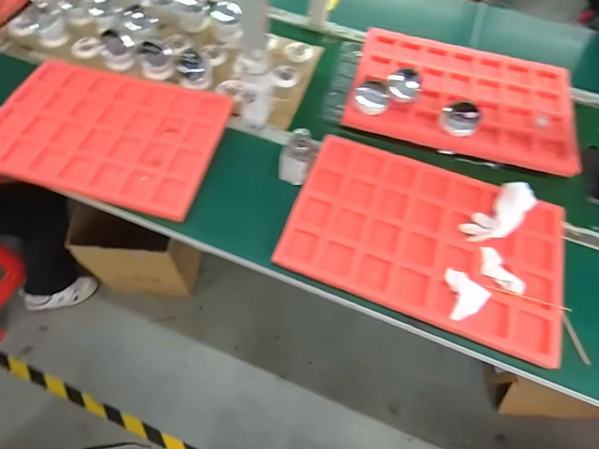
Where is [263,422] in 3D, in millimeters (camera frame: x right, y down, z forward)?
(-131, 699, 1211)

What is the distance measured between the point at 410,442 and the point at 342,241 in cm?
92.3

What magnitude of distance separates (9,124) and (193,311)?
81.7cm

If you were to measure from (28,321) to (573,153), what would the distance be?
168.8 cm

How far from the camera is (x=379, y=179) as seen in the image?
2.460 ft

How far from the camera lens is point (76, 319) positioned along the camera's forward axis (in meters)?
1.22

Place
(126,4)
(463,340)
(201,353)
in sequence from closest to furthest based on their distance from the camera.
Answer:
(463,340) < (126,4) < (201,353)

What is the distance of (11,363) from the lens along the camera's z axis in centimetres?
115.3

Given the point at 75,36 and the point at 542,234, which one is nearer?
the point at 542,234

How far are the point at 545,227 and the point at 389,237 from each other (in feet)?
1.03

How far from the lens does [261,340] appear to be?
1293 mm

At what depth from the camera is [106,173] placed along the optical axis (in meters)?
0.71

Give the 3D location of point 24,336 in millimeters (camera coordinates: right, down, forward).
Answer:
(-1002, 407, 1184)

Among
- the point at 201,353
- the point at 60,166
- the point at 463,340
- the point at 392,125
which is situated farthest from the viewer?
the point at 201,353

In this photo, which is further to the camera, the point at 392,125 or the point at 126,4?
the point at 126,4

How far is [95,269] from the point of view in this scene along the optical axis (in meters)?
1.08

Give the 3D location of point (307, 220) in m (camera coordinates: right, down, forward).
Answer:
(0.012, -0.006, 0.689)

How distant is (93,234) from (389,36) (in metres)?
1.01

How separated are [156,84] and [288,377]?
1.02 meters

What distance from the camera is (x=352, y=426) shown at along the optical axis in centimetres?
121.7

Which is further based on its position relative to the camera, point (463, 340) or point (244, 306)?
point (244, 306)

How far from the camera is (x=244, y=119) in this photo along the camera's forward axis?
78.5cm

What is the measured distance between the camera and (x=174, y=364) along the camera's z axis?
1.25m
